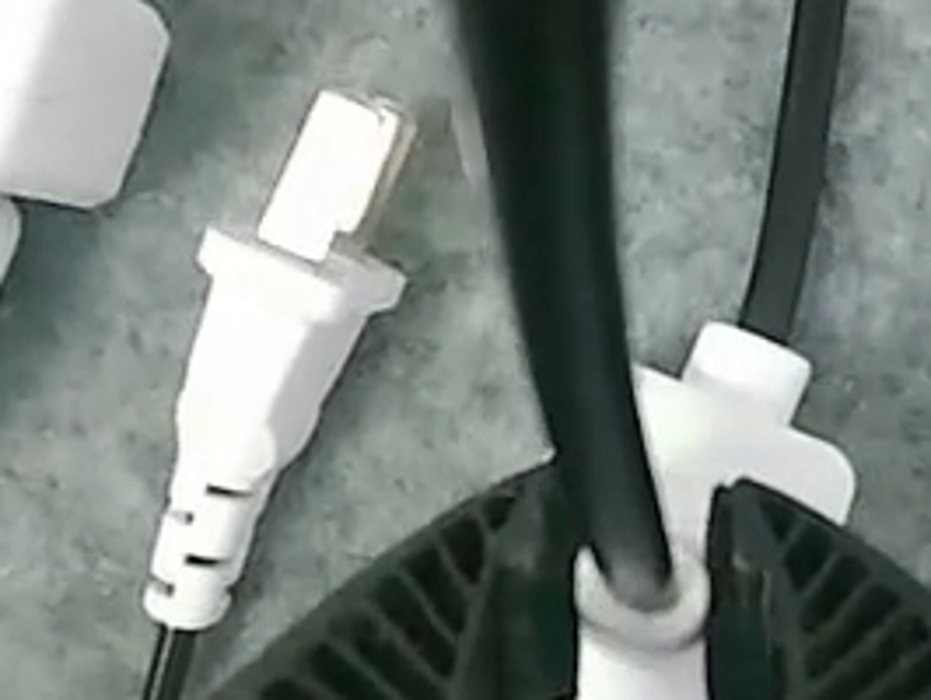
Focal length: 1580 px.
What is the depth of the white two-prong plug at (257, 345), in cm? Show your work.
Actual size ≈ 4.6 cm
Endpoints: (158, 528), (388, 107)
Size in pixels = √((388 − 158)² + (528 − 107)²) = 480 px
Depth = focal length × actual size / size in pixels = 1580 × 4.6 / 480 = 15.1 cm
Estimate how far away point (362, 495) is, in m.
0.162
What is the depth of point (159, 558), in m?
0.155
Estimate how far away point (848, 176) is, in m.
0.166
